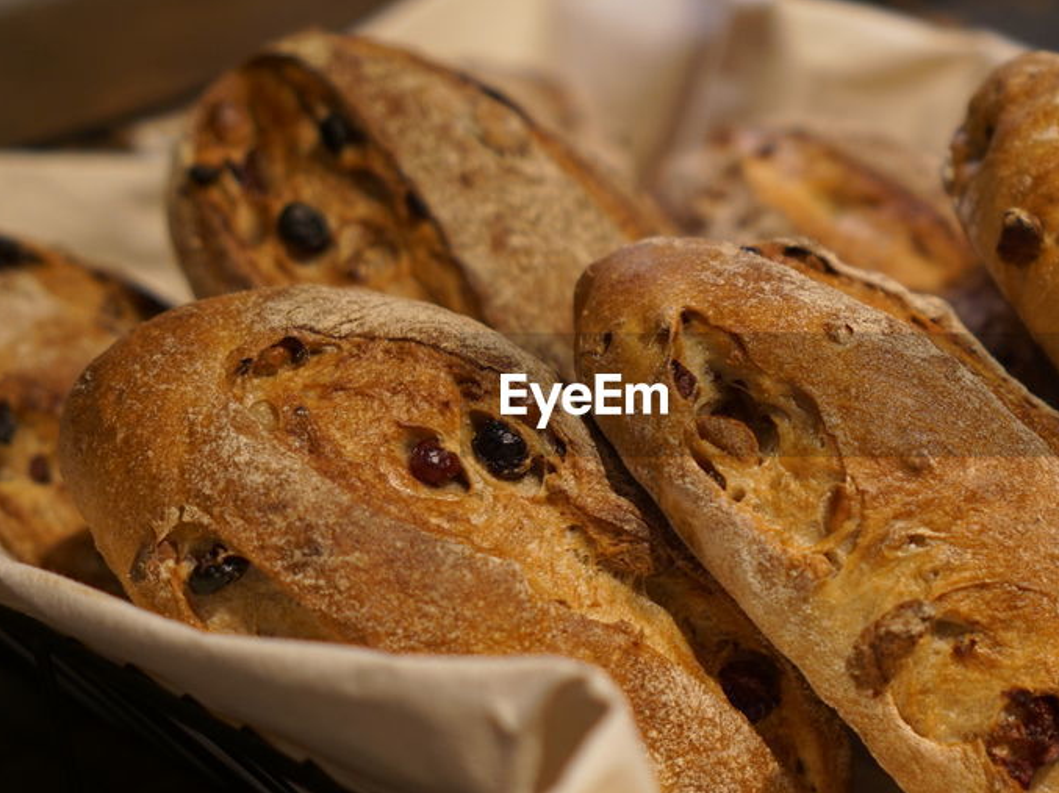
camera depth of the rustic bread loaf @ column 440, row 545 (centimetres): 48.0
